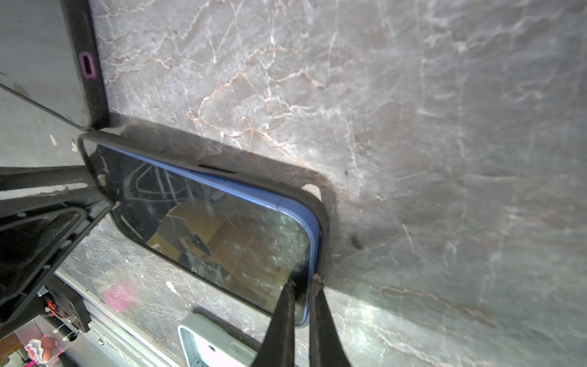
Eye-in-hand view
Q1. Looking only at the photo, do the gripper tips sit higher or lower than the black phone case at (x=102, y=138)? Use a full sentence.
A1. The gripper tips are lower in the photo.

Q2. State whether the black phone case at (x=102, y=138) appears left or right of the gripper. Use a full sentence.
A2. From the hand's current position, the black phone case at (x=102, y=138) is to the left.

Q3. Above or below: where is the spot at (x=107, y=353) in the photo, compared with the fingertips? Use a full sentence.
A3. The spot at (x=107, y=353) appears below the fingertips in the photo.

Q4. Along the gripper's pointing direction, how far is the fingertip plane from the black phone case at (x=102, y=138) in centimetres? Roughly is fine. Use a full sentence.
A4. To be level with the black phone case at (x=102, y=138), the gripper must still advance 5cm.

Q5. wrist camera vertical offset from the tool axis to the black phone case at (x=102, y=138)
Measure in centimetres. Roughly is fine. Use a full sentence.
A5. The end-effector-frame vertical offset from the gripper line to the black phone case at (x=102, y=138) comes out to 5cm up.

